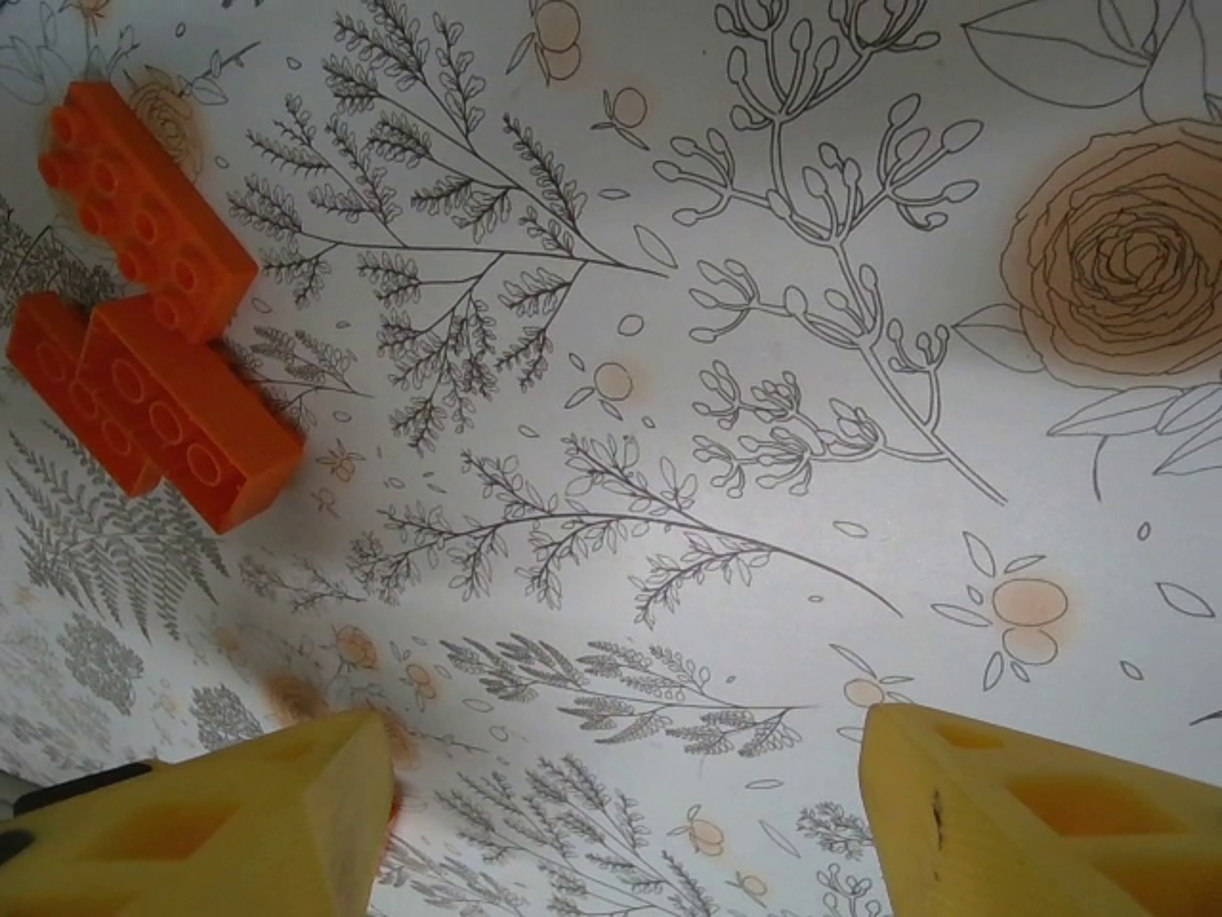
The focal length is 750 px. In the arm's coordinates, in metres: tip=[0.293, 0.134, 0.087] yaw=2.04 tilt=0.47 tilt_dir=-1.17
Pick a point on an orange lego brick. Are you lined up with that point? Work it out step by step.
Orange lego brick: pixel (138, 201)
Where the gripper would land: (786, 495)
Error right in the picture ≈ -0.172 m
Error up in the picture ≈ 0.057 m
Picture right, in the arm's axes = (cos(yaw), sin(yaw)) = (cos(2.04), sin(2.04)) = (-0.452, 0.892)
Picture up, in the arm's axes = (-sin(yaw), cos(yaw)) = (-0.892, -0.452)
Move = error right * picture right + error up * picture up = -0.172 * (-0.452, 0.892) + 0.057 * (-0.892, -0.452) = (0.027, -0.179) m
Goal = tip + move = (0.293, 0.134) + (0.027, -0.179) = (0.320, -0.045) m
Length of the move = sqrt(0.027^2 + (-0.179)^2) = 0.181 m
Lined up (within 0.02 m)? 0.181 >= 0.02, so no
